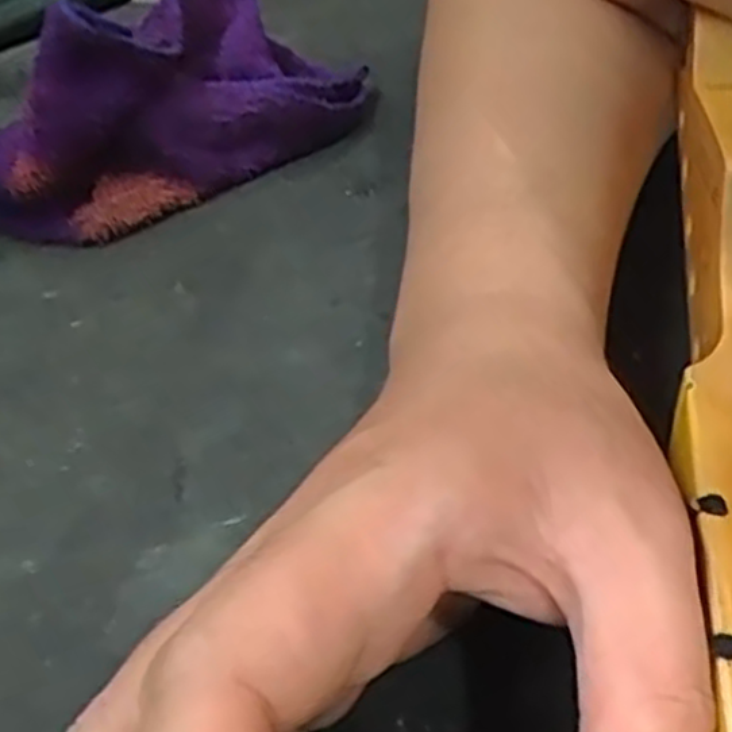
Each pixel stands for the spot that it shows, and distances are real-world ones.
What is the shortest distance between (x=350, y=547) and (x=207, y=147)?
0.902 feet

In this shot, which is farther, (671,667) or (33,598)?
(33,598)

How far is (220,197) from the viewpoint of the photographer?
41.2 cm

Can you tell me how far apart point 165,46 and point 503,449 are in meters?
0.27

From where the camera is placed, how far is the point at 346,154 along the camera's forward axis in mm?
420

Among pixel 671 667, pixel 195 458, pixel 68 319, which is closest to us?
pixel 671 667

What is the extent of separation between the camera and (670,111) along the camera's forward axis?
1.146 ft

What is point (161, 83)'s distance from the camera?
1.275 feet

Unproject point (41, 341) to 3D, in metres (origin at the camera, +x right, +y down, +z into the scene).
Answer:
(-0.118, -0.009, 0.356)

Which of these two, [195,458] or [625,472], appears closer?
[625,472]

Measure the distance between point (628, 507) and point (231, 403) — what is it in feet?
0.53

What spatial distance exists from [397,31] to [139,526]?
1.152ft

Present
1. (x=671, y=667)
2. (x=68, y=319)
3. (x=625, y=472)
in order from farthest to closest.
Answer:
1. (x=68, y=319)
2. (x=625, y=472)
3. (x=671, y=667)

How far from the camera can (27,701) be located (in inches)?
9.59

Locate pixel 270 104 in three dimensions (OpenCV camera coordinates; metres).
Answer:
(-0.039, -0.106, 0.400)

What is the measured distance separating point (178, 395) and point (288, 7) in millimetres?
265

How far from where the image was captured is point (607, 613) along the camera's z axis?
0.18 meters

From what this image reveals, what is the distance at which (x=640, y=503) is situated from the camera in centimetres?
19.0

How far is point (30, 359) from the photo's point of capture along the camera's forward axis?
35.0 cm

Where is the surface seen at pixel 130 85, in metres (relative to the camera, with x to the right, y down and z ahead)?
(-0.091, -0.108, 0.379)

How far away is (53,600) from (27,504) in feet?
0.13

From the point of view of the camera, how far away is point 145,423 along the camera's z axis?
315 millimetres

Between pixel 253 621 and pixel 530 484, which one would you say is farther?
pixel 530 484
